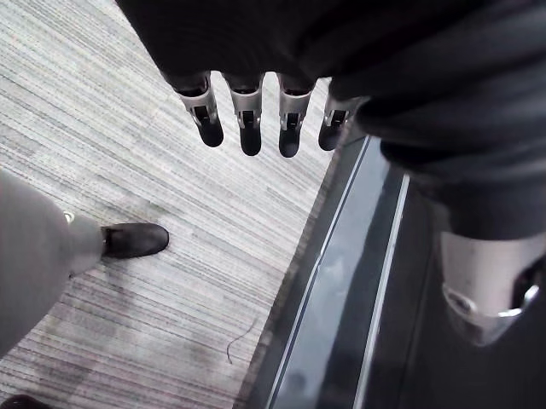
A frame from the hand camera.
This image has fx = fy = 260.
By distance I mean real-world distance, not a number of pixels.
How far are the spot at column 217, row 34 and the spot at column 391, row 250 from each other? Round it.
Answer: The spot at column 217, row 34 and the spot at column 391, row 250 are 25 inches apart.
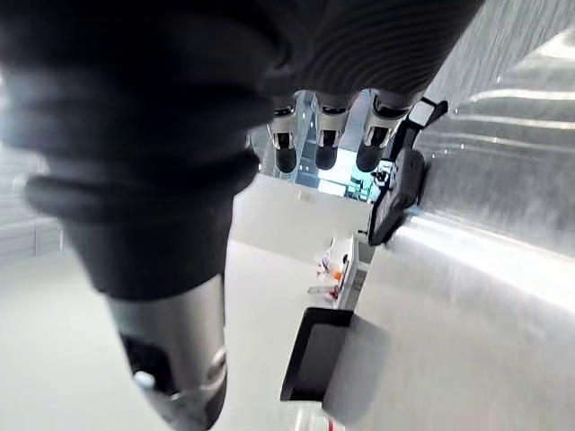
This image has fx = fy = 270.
How far are the spot at column 142, row 135 and the spot at column 387, row 87 from each other? Round it.
Answer: The spot at column 142, row 135 and the spot at column 387, row 87 are 3 inches apart.
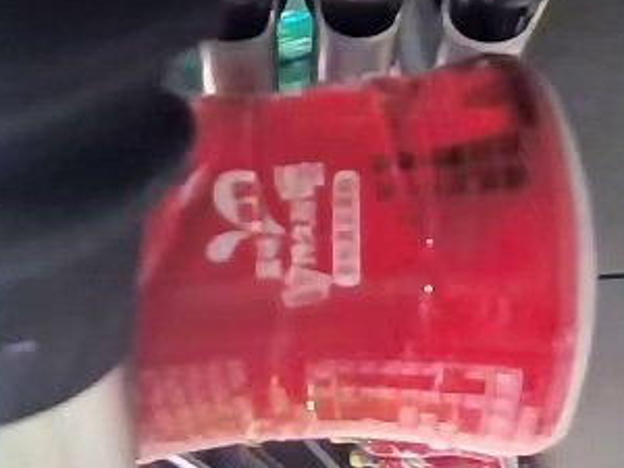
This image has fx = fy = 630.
How far are the spot at column 188, row 442 and the spot at column 225, row 123 from each other? Round it.
Answer: The spot at column 188, row 442 and the spot at column 225, row 123 are 2 inches apart.
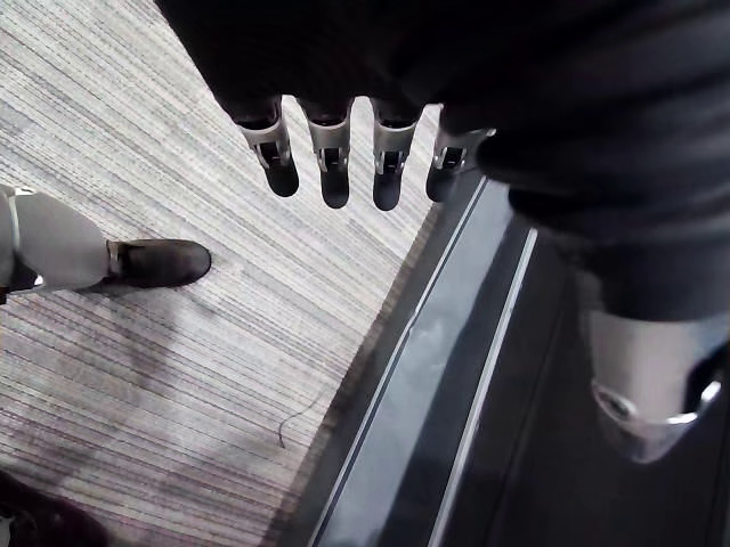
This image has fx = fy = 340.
How far are the spot at column 222, row 357 and the spot at column 670, row 91 from each other? Round it.
Answer: The spot at column 222, row 357 and the spot at column 670, row 91 are 23 inches apart.
